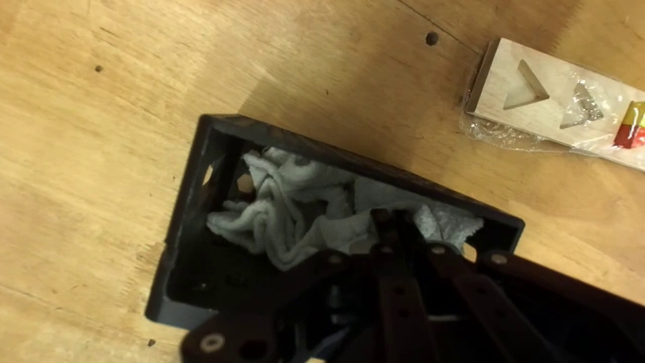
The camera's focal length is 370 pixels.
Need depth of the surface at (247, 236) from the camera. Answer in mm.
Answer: 206 millimeters.
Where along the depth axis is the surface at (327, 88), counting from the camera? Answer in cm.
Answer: 26.0 centimeters.
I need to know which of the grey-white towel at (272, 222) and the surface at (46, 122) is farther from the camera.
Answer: The surface at (46, 122).
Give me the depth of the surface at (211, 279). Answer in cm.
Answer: 16.0 centimeters.
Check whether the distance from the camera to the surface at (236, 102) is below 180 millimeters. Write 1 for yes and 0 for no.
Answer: 0
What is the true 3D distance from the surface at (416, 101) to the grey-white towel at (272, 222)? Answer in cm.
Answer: 14.3 centimeters.
